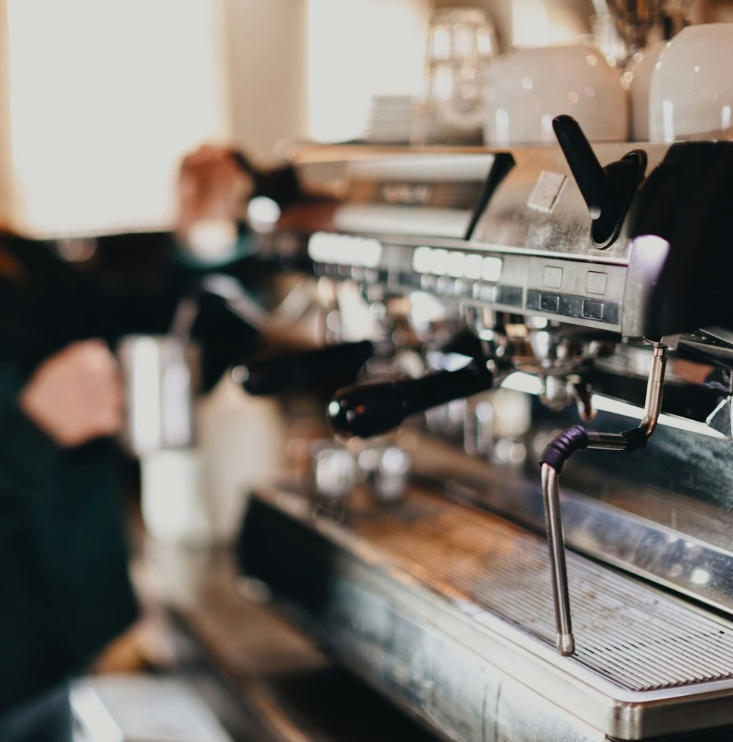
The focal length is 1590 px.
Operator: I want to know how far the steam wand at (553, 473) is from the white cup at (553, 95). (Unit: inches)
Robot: approx 11.8 inches
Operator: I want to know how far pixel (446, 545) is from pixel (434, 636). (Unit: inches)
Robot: approx 5.9 inches
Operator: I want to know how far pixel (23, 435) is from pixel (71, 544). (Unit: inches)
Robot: approx 6.2 inches
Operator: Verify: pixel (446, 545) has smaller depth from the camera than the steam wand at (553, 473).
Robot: nope
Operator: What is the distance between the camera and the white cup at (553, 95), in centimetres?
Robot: I'd say 119.9 centimetres.
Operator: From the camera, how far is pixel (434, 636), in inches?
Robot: Around 50.3 inches.
